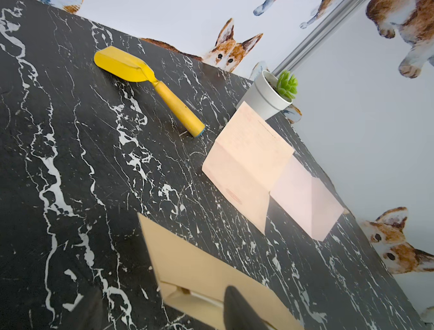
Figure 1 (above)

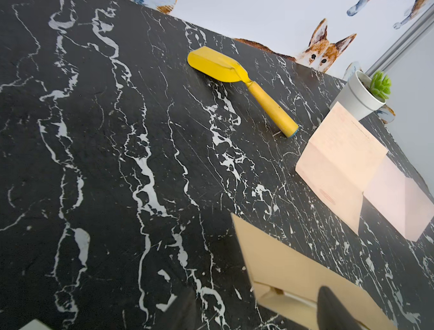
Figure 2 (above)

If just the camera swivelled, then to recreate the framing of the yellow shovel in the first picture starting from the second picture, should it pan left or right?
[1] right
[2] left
[1]
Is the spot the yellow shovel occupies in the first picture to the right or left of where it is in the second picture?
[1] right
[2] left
[2]
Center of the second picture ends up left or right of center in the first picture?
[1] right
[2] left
[2]
